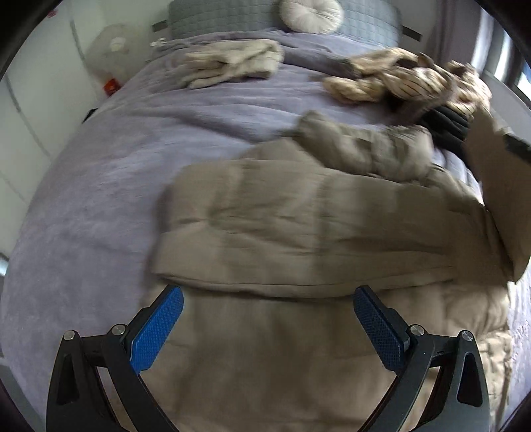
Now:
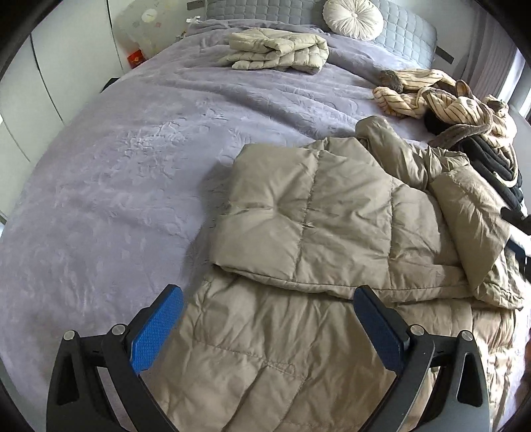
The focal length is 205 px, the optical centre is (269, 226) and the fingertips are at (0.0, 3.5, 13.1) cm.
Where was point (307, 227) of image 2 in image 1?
[229, 234]
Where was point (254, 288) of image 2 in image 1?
[192, 292]
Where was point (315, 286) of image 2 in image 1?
[236, 286]
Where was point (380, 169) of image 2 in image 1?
[310, 164]
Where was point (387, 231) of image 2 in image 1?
[311, 226]
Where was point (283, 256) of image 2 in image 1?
[207, 262]
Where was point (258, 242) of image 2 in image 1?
[188, 251]
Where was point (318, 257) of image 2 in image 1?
[237, 259]
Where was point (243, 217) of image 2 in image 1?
[178, 232]
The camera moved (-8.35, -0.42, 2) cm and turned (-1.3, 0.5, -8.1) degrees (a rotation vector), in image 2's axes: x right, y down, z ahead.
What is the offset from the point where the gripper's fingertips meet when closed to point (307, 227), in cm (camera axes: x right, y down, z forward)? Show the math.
Same point in image 1: (229, 234)
Lens distortion: small
With the camera's turn undone = (229, 234) rotated by (1.3, -0.5, 8.1) degrees = (227, 224)
Disparity in x = 227 - 307 = -80 px
Pixels from centre = 227 - 269 = -42 px
Depth = (focal length * move right - pixels from centre * move ahead) / disparity = (205 * (-8.35) - (-42) * 2) / (-80) = (-1711.75 - (-84)) / (-80) = -1627.75 / (-80) = 20.3 cm
Right of the camera = (x - centre x) * depth / focal length = (307 - 269) * 20.3 / 205 = 3.8 cm
Down from the camera = (y - centre y) * depth / focal length = (227 - 226) * 20.3 / 205 = 0.1 cm
Offset = (right, down, depth) - fingertips = (3.8, 0.1, 20.3) - (0.0, 3.5, 13.1) = (3.8, -3.4, 7.2) cm
Between the fingers? no
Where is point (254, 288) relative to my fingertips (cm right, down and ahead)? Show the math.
Same point in image 1: (192, 292)
Lens distortion: too large to triangulate
Depth ≈ 18.4 cm
Right of the camera ≈ -1.4 cm
Down from the camera ≈ 5.8 cm
Offset = (right, down, depth) - fingertips = (-1.4, 5.8, 18.4) - (0.0, 3.5, 13.1) = (-1.4, 2.3, 5.3) cm
Between the fingers? no
